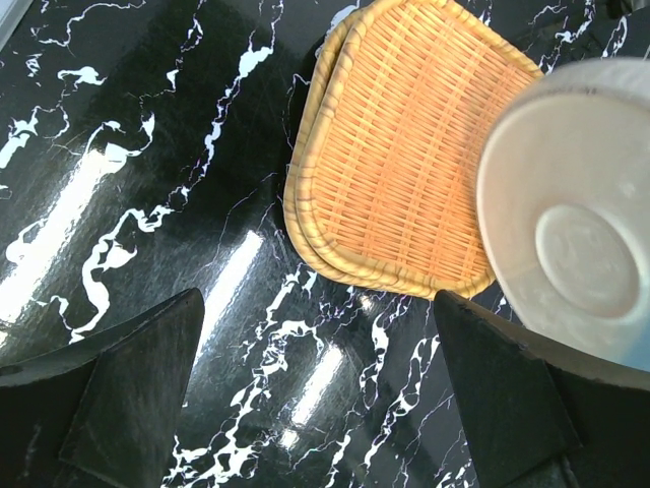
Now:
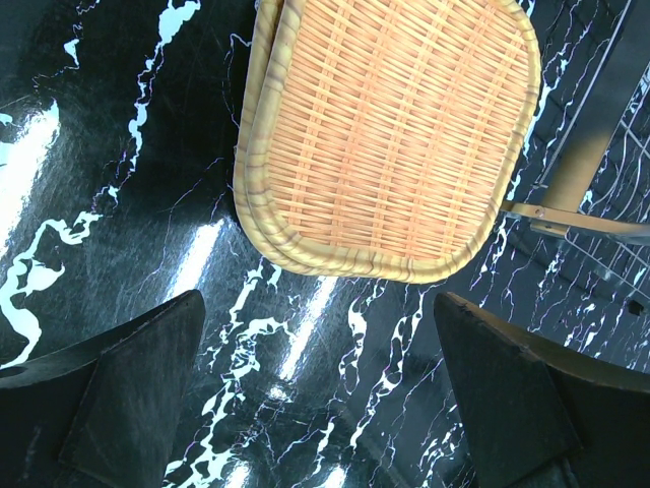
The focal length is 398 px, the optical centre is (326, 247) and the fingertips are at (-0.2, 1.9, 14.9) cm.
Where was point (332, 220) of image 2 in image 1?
[365, 233]
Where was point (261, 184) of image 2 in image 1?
[308, 193]
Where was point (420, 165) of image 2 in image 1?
[446, 195]
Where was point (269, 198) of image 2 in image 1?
[314, 206]
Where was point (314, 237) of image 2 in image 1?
[348, 246]
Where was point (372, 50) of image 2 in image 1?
[409, 93]
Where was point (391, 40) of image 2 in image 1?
[426, 86]
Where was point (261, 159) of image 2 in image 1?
[310, 171]
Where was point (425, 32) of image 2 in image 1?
[454, 82]
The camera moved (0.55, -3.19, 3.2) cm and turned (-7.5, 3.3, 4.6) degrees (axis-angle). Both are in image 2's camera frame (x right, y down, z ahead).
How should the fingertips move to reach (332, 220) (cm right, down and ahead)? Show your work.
Same point in image 1: (365, 233)
Lens distortion: small
With the camera's turn undone = (365, 233) rotated by (7.5, -3.3, -4.6) degrees = (339, 178)
Disparity in y = 178 - 220 = -42 px
Pixels from centre = 178 - 247 = -69 px
Depth = (focal length * move down - pixels from centre * move ahead) / disparity = (398 * (-3.19) - (-69) * 3.2) / (-42) = (-1269.62 - (-220.8)) / (-42) = -1048.82 / (-42) = 25.0 cm
Right of the camera = (x - centre x) * depth / focal length = (332 - 326) * 25.0 / 398 = 0.4 cm
Down from the camera = (y - centre y) * depth / focal length = (220 - 247) * 25.0 / 398 = -1.7 cm
Offset = (right, down, depth) - fingertips = (0.4, -1.7, 25.0) - (-0.2, 1.9, 14.9) = (0.6, -3.6, 10.1) cm
Between the fingers? no
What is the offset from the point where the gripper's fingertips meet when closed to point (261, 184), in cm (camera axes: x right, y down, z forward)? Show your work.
Same point in image 1: (308, 193)
Lens distortion: small
With the camera's turn undone = (308, 193) rotated by (7.5, -3.3, -4.6) degrees = (278, 141)
Disparity in y = 141 - 184 = -43 px
Pixels from centre = 141 - 247 = -106 px
Depth = (focal length * move down - pixels from centre * move ahead) / disparity = (398 * (-3.19) - (-106) * 3.2) / (-43) = (-1269.62 - (-339.2)) / (-43) = -930.42 / (-43) = 21.6 cm
Right of the camera = (x - centre x) * depth / focal length = (261 - 326) * 21.6 / 398 = -3.5 cm
Down from the camera = (y - centre y) * depth / focal length = (184 - 247) * 21.6 / 398 = -3.4 cm
Offset = (right, down, depth) - fingertips = (-3.5, -3.4, 21.6) - (-0.2, 1.9, 14.9) = (-3.3, -5.3, 6.7) cm
Between the fingers? no
